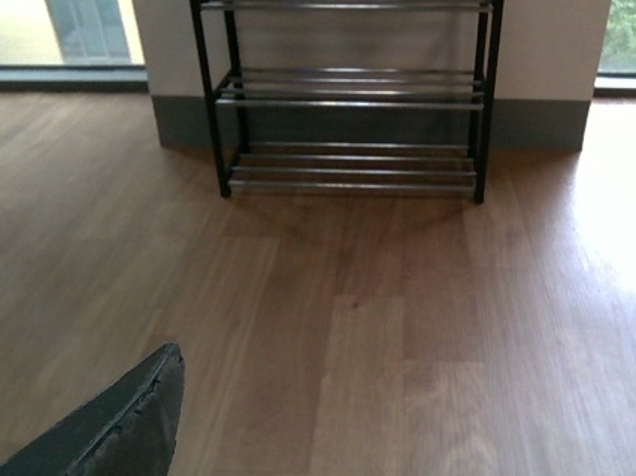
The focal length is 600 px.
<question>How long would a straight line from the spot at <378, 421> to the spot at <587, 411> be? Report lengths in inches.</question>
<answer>Just about 10.0 inches.</answer>
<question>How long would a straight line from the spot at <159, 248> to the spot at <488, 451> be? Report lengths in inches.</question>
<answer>Just about 25.1 inches.</answer>
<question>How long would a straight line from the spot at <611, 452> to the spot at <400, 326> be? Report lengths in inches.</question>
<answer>Just about 12.4 inches.</answer>
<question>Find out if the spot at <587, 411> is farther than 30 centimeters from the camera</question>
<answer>yes</answer>
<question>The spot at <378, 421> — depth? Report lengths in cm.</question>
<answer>It's roughly 70.7 centimeters from the lens.</answer>
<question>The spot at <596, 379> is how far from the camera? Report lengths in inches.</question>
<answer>Roughly 28.6 inches from the viewpoint.</answer>
